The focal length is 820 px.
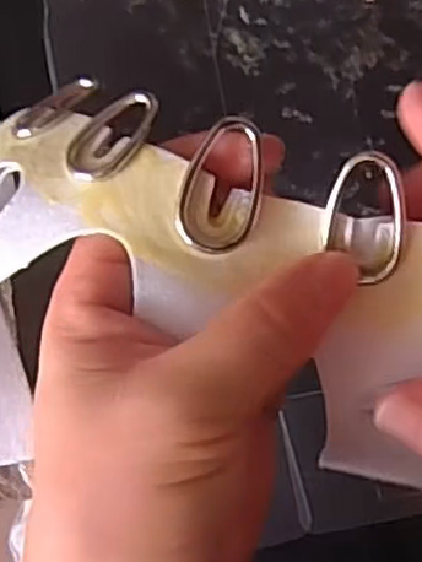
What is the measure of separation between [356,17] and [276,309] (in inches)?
5.35

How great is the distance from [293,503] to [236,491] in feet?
0.270

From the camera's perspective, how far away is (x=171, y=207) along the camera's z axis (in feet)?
0.663

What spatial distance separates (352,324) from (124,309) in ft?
0.188

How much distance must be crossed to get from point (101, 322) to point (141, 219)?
0.027m

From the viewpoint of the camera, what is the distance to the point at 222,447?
183mm

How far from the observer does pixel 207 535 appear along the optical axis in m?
0.187

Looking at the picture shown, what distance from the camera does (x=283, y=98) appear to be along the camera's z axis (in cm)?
27.6

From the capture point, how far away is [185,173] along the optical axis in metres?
0.201

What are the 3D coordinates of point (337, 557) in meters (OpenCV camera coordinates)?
(0.046, 0.100, 0.307)

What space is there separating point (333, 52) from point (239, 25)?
3.3cm

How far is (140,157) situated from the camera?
0.207 meters

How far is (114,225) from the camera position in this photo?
20.4 centimetres

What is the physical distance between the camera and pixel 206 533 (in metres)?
0.186

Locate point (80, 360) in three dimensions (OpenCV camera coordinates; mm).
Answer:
(-31, 18, 196)

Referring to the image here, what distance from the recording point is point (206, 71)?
10.80 inches

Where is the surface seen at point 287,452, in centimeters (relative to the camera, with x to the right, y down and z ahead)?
(2.5, 5.5, 27.3)

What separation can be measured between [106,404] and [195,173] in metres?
0.059
